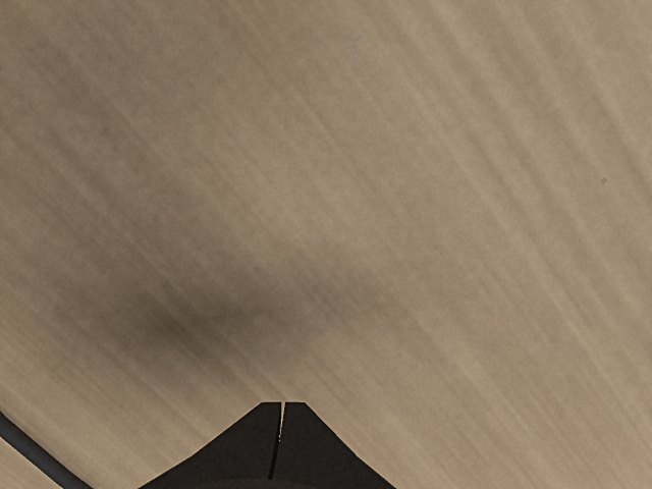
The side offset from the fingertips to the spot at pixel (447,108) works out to 2in right.
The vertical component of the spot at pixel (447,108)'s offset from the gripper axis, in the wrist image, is 3in up.
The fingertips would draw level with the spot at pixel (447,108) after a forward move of 1in.
